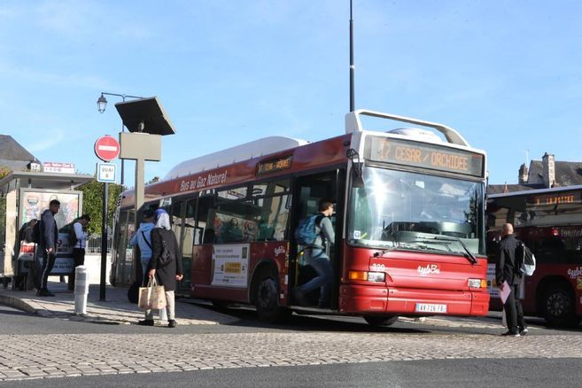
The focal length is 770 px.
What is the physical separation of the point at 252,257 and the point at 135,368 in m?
6.43

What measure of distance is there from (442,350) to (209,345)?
2648mm

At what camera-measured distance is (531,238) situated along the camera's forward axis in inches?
621

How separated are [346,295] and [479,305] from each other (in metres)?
2.32

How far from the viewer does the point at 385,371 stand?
6906mm

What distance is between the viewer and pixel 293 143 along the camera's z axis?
1293 centimetres

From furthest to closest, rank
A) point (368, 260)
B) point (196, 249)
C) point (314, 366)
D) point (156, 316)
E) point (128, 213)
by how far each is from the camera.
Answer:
point (128, 213) → point (196, 249) → point (156, 316) → point (368, 260) → point (314, 366)

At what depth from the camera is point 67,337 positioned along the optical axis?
923cm

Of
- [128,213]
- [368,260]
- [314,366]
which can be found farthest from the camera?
[128,213]

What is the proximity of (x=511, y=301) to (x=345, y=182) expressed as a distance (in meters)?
3.36

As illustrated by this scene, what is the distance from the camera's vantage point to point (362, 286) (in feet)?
35.1

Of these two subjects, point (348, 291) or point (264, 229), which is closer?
point (348, 291)

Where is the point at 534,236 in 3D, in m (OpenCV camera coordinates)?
(5.00, 0.88, 15.73)

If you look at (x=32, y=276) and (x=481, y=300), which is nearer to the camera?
(x=481, y=300)

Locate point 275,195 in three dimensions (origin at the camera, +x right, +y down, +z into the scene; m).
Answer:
(-0.27, 0.02, 12.77)

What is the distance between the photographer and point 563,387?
630cm

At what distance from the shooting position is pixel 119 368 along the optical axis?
266 inches

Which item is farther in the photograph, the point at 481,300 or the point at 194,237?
the point at 194,237

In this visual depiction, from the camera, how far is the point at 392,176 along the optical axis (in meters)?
11.2

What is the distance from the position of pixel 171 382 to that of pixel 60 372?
1.04 meters

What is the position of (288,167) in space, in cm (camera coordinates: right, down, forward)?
(-4, -43, 1259)

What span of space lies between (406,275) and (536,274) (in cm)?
596

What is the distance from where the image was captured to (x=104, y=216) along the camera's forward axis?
14.4 metres
